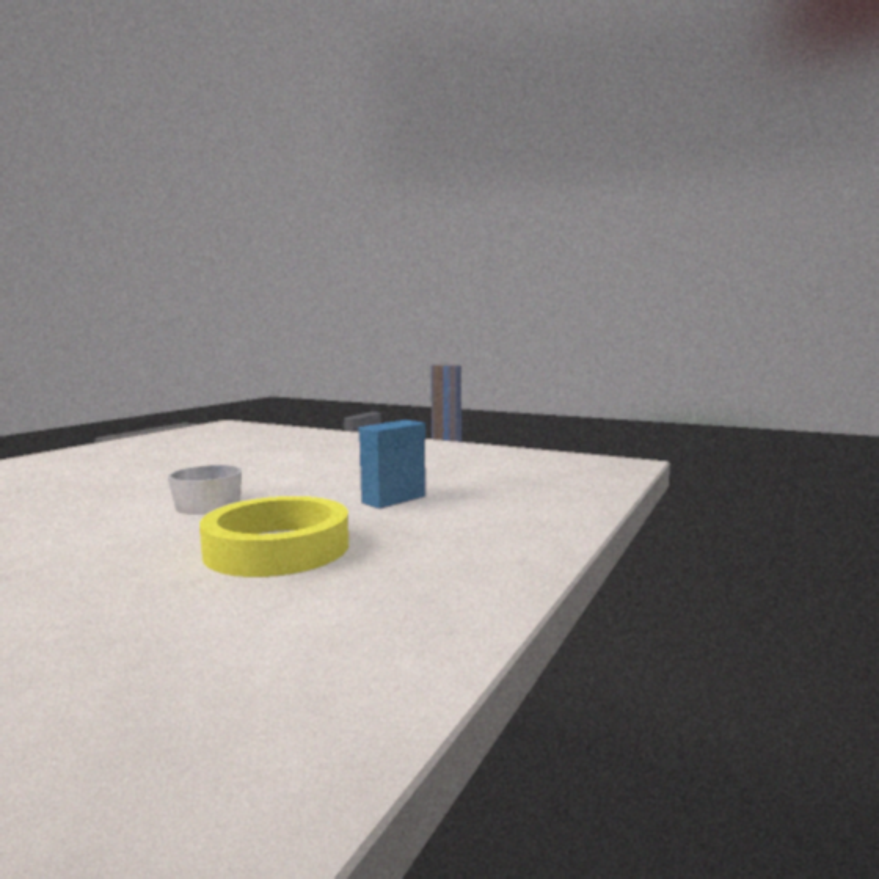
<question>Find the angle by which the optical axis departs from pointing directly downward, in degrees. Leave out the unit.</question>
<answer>79</answer>
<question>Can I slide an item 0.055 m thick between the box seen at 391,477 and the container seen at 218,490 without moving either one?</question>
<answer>yes</answer>
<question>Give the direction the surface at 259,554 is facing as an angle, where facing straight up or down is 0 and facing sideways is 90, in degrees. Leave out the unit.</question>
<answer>90</answer>
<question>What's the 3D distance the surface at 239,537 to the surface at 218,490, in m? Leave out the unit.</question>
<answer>0.139</answer>
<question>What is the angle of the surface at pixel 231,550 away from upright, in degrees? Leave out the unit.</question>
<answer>0</answer>
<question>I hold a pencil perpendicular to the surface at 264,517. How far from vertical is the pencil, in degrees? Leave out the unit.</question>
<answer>90</answer>
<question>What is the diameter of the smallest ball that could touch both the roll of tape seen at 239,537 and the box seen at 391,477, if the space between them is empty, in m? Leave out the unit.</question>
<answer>0.059</answer>
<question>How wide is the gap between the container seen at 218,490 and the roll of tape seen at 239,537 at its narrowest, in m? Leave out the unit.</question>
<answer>0.058</answer>
